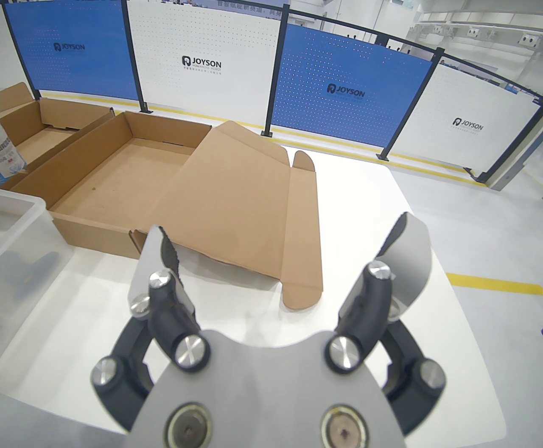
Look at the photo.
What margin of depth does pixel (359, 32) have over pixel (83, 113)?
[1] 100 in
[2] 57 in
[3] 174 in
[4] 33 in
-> 2
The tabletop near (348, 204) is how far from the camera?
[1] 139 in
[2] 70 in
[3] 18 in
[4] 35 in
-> 3
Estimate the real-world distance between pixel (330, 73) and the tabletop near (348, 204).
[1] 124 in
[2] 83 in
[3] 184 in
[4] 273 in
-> 2
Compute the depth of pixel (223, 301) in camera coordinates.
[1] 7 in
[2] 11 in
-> 2
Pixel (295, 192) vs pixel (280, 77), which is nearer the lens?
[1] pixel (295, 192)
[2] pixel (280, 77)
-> 1
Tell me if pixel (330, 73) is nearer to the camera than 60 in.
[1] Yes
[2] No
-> 2
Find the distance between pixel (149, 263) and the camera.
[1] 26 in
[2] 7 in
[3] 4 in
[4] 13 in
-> 3
